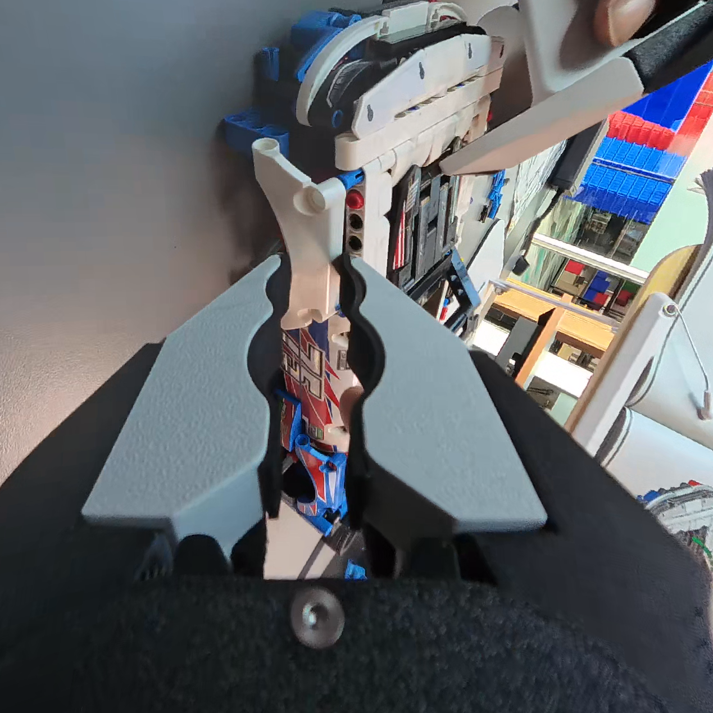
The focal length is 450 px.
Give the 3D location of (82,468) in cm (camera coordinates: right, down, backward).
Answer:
(-4.2, 1.7, -6.9)

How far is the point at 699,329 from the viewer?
412 mm

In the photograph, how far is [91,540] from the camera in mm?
61

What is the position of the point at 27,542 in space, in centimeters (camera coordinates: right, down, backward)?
(-4.4, 2.4, -6.0)

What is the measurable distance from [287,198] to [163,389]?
0.068m

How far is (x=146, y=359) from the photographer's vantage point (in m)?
0.088

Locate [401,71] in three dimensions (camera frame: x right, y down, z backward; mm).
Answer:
(12, -80, -117)

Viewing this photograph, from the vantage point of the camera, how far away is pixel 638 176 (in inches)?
170.82

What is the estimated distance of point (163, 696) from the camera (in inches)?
1.85

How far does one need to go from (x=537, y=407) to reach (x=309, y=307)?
88 mm

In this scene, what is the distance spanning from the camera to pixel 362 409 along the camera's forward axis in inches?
3.25

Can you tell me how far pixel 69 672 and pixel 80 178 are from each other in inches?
3.91

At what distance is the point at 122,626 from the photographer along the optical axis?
0.167 ft

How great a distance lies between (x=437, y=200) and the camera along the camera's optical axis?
6.75 inches

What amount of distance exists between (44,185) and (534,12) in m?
0.158

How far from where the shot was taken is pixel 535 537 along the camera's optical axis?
0.220 ft
